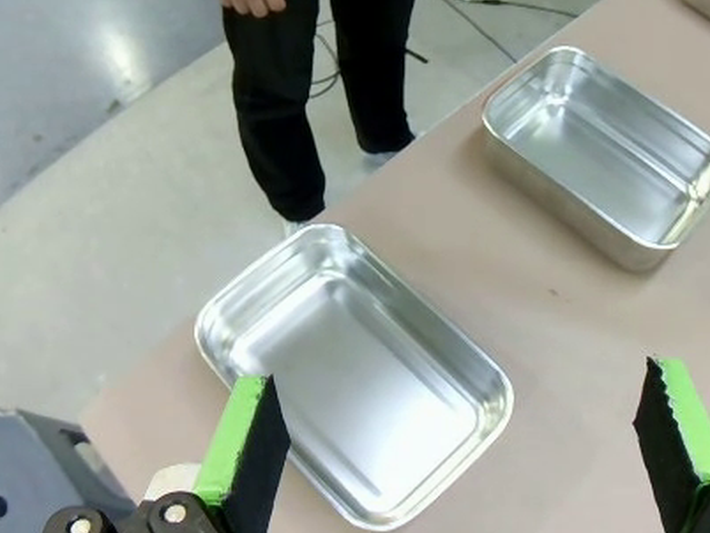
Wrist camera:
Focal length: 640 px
Say how far the surface at <36, 23> is from the surface at <650, 502>. Use a full sentence.
=> The estimated distance from the surface at <650, 502> to the surface at <36, 23> is 2.28 m.
Does the surface at <6, 235> appear deeper in the image than the surface at <580, 253>?
=> Yes.
From the camera's point of view, how much farther is the surface at <36, 23> than the surface at <0, 350>? Use a full sentence.
=> The camera's distance to the surface at <36, 23> is greater than its distance to the surface at <0, 350> by 0.52 m.
I want to know how far the surface at <580, 253> is from the surface at <0, 350>. Use a full sentence.
=> Measured point to point, the surface at <580, 253> and the surface at <0, 350> are 1.45 m apart.
Please compare the surface at <650, 502> and the surface at <23, 182> and say which is nearer to the camera. Use a full sentence.
=> In this photo, of the surface at <650, 502> and the surface at <23, 182>, the one closer to the camera is the surface at <650, 502>.
